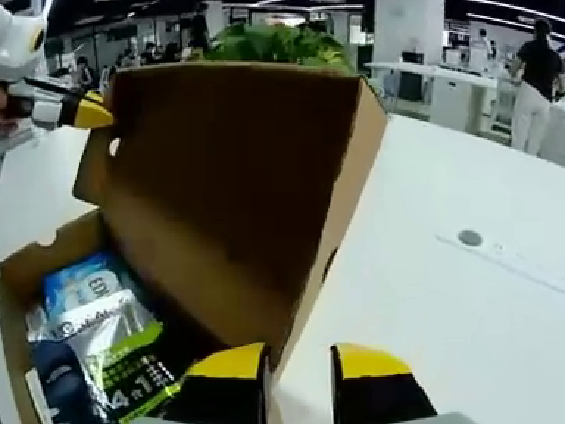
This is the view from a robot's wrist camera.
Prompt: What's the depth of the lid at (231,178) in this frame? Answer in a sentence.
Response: The camera is 196 mm from the lid at (231,178).

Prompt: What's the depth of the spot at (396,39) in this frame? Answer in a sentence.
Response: The camera is 4604 mm from the spot at (396,39).

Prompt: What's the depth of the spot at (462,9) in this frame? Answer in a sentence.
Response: The camera is 4591 mm from the spot at (462,9).

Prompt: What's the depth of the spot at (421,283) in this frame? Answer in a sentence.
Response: The camera is 328 mm from the spot at (421,283).

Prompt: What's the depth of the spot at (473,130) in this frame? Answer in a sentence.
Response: The camera is 2681 mm from the spot at (473,130).

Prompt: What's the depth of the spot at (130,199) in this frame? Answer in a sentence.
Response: The camera is 278 mm from the spot at (130,199).

